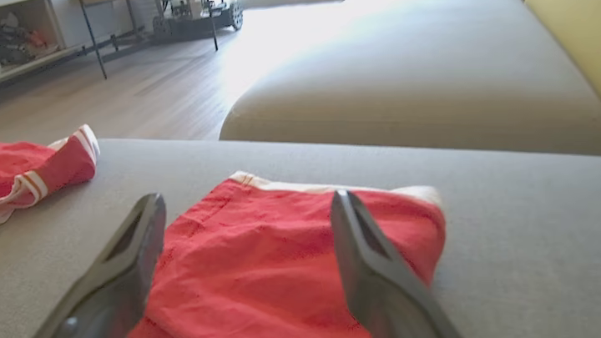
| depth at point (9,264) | 312 millimeters |
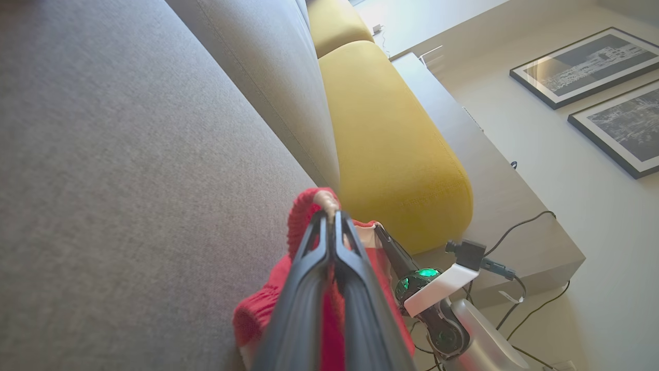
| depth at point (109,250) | 89 millimeters |
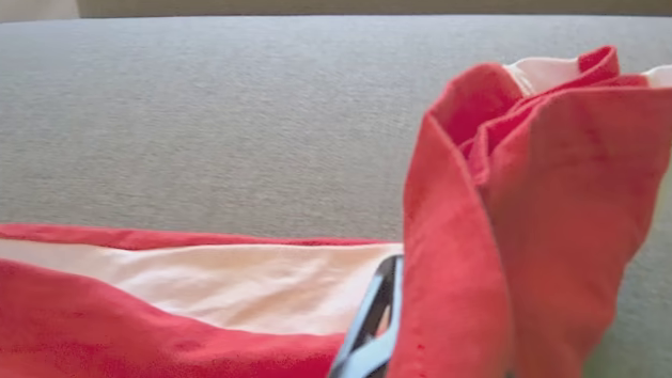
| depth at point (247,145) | 259 millimeters |
